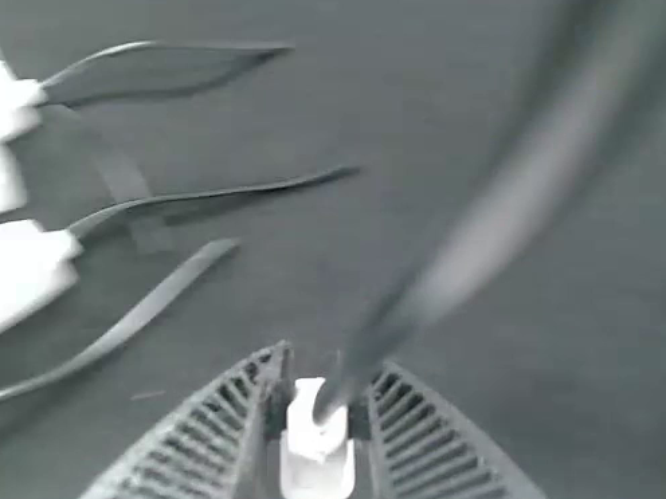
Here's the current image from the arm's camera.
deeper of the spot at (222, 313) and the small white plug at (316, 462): The spot at (222, 313).
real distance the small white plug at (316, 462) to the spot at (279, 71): 21 cm.
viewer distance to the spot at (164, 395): 22 cm.
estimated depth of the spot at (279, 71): 29 cm.
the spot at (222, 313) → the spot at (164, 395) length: 4 cm.
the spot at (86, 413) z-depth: 22 cm.
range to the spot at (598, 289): 24 cm.
